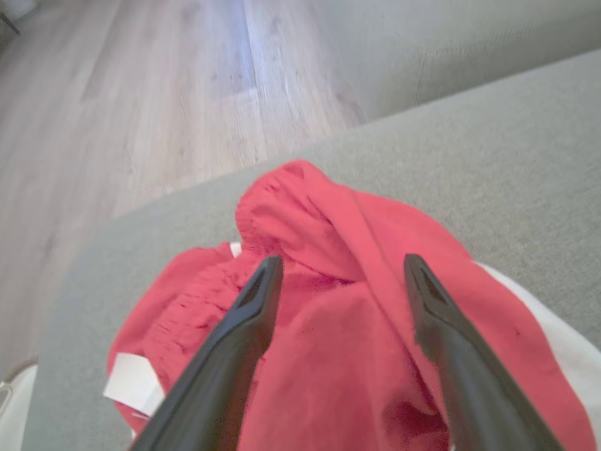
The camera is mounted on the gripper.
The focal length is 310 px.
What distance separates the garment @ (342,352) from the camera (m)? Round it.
0.10 m.

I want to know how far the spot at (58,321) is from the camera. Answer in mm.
297 mm.

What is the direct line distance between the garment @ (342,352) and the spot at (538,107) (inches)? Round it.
11 in.

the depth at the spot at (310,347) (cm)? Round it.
11 cm.

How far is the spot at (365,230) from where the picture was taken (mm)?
122 mm.

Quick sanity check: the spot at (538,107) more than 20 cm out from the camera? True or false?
True.

